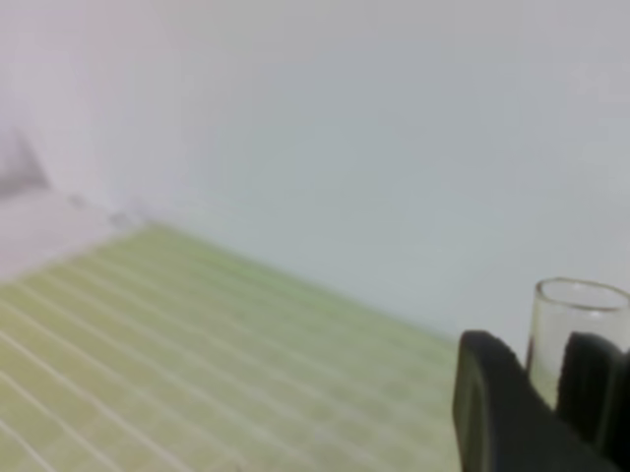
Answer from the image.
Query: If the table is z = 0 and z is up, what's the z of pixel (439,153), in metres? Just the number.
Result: 0.231
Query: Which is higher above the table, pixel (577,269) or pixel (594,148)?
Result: pixel (594,148)
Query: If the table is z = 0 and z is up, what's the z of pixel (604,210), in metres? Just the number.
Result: 0.206
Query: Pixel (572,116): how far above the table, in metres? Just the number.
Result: 0.290
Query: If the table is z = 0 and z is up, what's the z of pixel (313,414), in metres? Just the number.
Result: 0.000
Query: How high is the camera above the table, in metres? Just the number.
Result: 0.408
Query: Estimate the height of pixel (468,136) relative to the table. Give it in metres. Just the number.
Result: 0.256
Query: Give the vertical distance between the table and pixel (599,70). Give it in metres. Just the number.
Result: 0.333
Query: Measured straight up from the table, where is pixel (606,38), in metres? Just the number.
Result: 0.360
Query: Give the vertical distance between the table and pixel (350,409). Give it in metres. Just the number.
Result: 0.000
